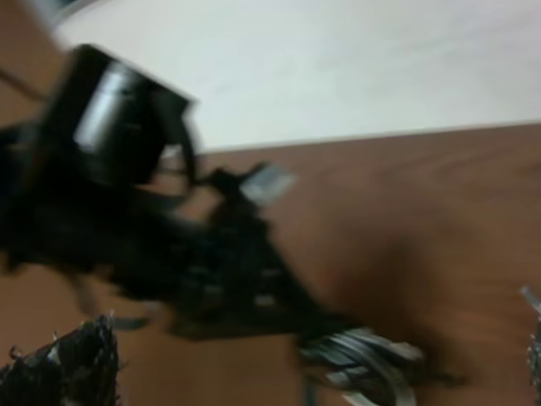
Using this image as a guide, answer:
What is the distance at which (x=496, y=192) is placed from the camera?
0.469 metres

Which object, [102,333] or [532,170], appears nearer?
[102,333]

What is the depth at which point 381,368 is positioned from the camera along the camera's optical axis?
0.980 ft

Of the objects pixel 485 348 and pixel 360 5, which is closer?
pixel 485 348

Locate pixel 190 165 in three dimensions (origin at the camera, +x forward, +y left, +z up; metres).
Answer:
(0.255, 0.046, 0.023)

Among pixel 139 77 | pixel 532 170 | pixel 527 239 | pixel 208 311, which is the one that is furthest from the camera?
pixel 532 170

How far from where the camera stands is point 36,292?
802mm

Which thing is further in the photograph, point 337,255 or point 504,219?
point 337,255

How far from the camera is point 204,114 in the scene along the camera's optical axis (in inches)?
34.53

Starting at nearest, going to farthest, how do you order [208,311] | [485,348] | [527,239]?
[208,311], [485,348], [527,239]

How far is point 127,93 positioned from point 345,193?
0.425 metres

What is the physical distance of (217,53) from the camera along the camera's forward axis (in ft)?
2.440

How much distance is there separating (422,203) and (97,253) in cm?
40.0

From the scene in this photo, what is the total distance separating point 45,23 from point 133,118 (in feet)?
2.937

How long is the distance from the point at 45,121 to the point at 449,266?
37.8 cm

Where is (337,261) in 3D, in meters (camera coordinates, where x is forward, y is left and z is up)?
(0.507, -0.083, -0.072)

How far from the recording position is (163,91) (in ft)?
0.757

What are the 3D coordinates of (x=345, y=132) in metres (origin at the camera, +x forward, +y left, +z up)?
(0.713, -0.130, 0.121)

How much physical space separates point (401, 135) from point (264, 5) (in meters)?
0.291

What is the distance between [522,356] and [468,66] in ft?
1.230

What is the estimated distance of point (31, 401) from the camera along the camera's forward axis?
7.5cm

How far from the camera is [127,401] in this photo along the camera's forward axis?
1.618 feet

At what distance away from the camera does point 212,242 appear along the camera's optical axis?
269 mm
